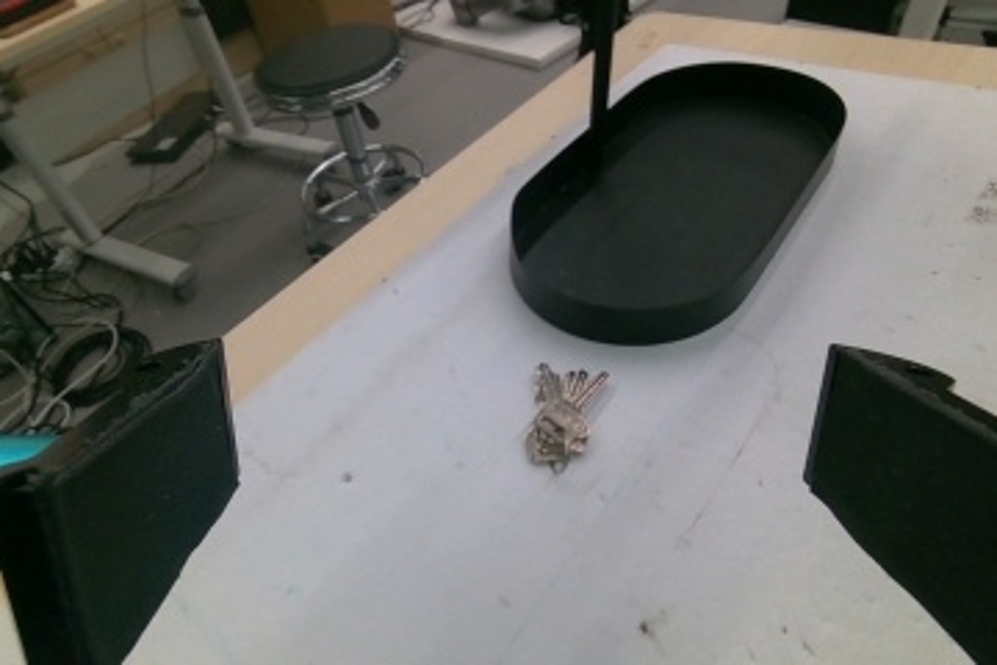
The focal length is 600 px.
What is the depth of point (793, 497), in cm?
26.5
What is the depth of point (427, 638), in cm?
25.0
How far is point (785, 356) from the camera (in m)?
0.32
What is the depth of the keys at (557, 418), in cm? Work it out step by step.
Physical size ~ 2.8 cm
Edge pixels: (535, 415), (590, 423)
Size in pixels = sqrt((590 - 535)**2 + (423 - 415)**2) = 56 px
Depth = focal length * physical size / size in pixels = 600 * 2.8 / 56 = 30.0 cm
